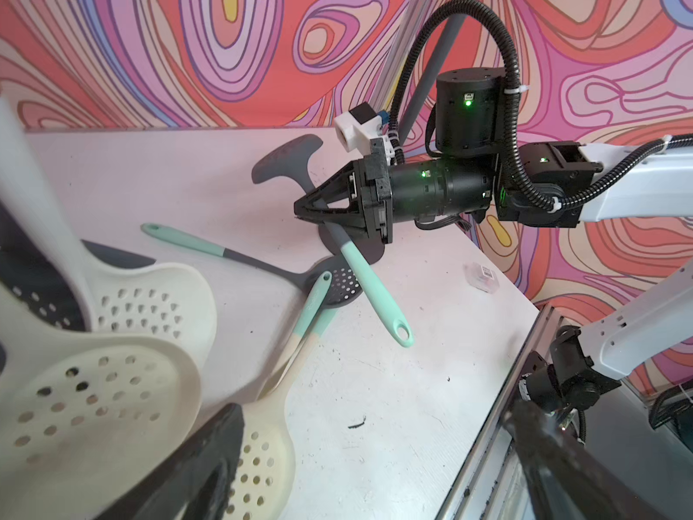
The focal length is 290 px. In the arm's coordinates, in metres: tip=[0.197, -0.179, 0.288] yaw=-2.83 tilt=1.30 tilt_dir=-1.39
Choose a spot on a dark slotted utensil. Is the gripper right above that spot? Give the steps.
Dark slotted utensil: pixel (345, 289)
Where the gripper would land: below the image
Gap right in the image ≈ 0.062 m
Gap up in the image ≈ 0.254 m
Image right, in the arm's axes = (cos(yaw), sin(yaw)) = (cos(-2.83), sin(-2.83)) = (-0.952, -0.307)
Image up, in the arm's axes = (-sin(yaw), cos(yaw)) = (0.307, -0.952)
Move = gap right × image right + gap up × image up = 0.062 × (-0.952, -0.307) + 0.254 × (0.307, -0.952) = (0.019, -0.261) m
Goal = tip + move = (0.197, -0.179) + (0.019, -0.261) = (0.216, -0.440) m
Length of the move = √(0.019² + (-0.261)²) = 0.262 m
Lined up (within 0.02 m)? 0.262 ≥ 0.02, so no
